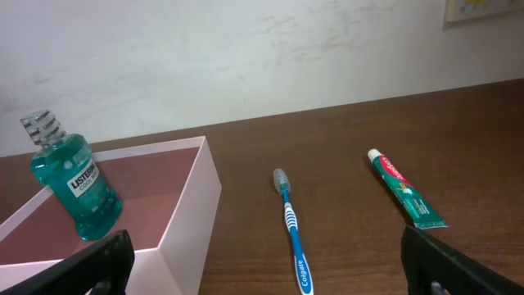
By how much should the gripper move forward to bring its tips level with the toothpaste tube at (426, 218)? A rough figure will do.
6 in
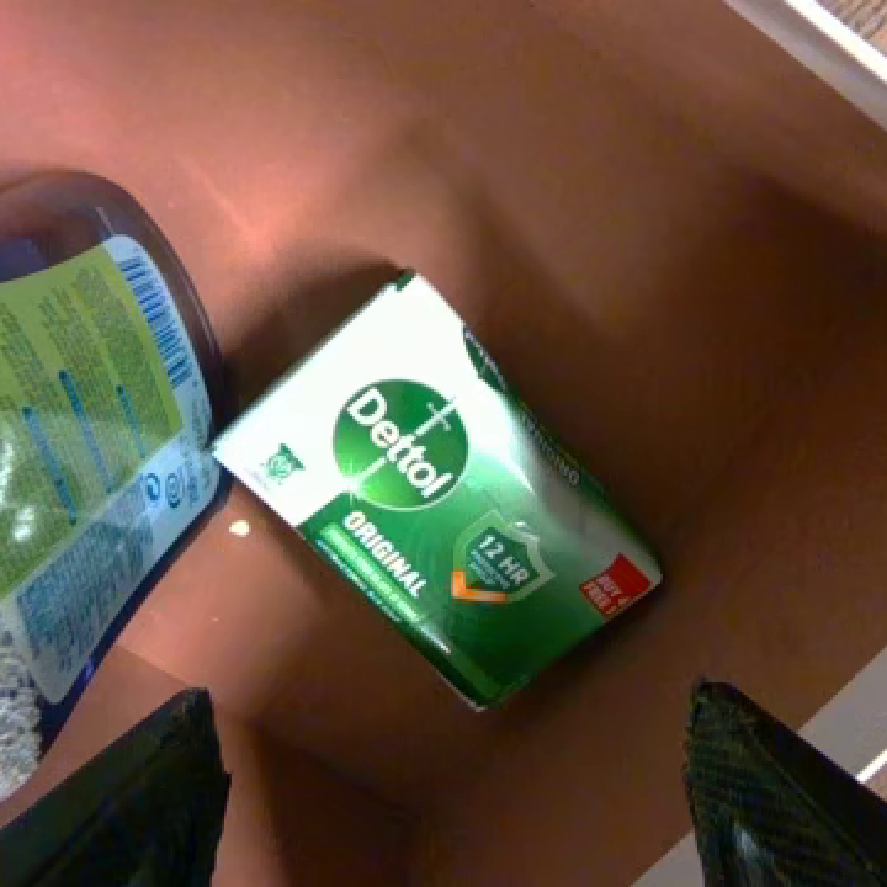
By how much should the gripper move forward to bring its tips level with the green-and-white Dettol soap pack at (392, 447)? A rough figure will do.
3 in
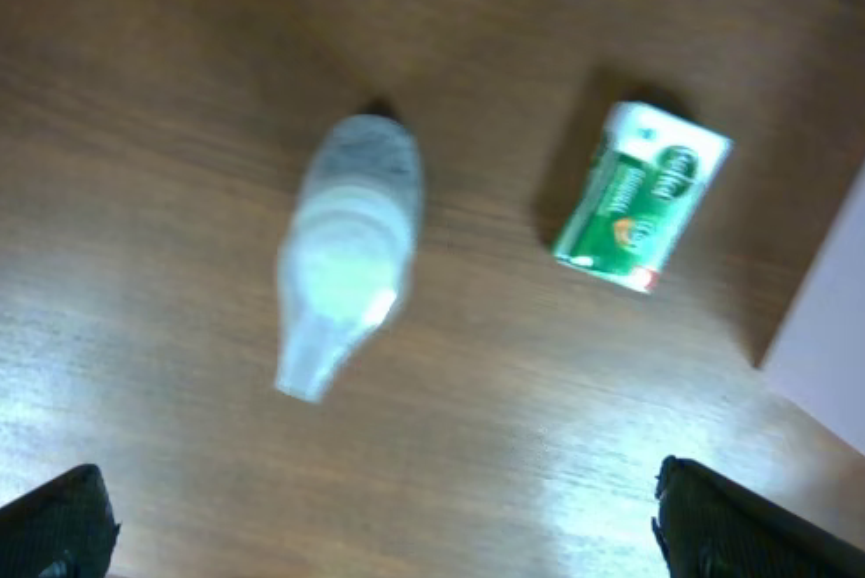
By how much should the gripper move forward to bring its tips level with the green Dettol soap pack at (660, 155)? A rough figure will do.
8 in
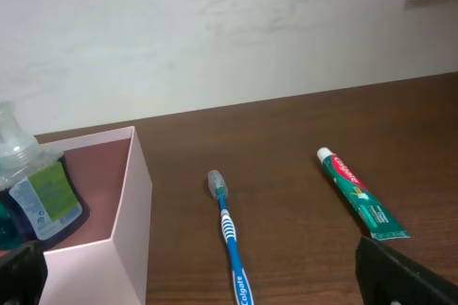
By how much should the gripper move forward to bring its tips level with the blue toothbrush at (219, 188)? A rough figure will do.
9 in
